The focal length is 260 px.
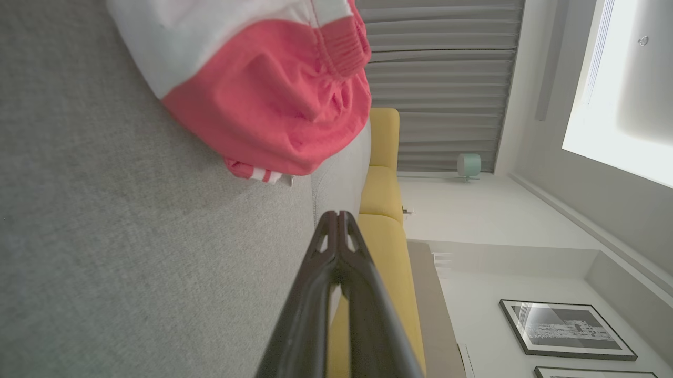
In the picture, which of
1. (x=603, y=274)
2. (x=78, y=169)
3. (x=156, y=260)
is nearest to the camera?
(x=78, y=169)

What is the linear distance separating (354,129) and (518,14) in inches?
159.79

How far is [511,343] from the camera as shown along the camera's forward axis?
1477 millimetres

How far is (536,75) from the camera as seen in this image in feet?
10.066

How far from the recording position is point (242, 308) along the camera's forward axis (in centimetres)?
20.6

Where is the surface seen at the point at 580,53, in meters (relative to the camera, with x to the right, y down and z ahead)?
(2.408, -1.461, 2.392)

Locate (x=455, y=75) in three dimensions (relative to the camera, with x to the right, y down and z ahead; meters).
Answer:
(1.525, -1.614, 3.252)

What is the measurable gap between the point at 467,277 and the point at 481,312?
362mm

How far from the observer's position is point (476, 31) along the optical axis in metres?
3.027

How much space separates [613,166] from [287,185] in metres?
2.874

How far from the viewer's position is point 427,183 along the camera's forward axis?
3.309m

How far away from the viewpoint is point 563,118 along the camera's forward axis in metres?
2.638

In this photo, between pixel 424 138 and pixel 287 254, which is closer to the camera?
pixel 287 254

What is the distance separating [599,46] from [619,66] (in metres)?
0.285

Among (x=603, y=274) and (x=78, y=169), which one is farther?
(x=603, y=274)

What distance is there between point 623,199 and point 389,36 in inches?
113.78

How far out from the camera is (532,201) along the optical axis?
2.729m

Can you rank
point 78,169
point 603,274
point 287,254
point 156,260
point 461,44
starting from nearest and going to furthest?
point 78,169 → point 156,260 → point 287,254 → point 603,274 → point 461,44

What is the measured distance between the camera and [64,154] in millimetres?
91

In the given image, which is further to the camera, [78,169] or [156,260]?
[156,260]

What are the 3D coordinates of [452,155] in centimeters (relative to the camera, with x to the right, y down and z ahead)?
(167.1, -65.0, 367.8)

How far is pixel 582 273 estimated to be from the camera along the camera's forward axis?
193.9 centimetres

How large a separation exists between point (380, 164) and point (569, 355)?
2174 mm
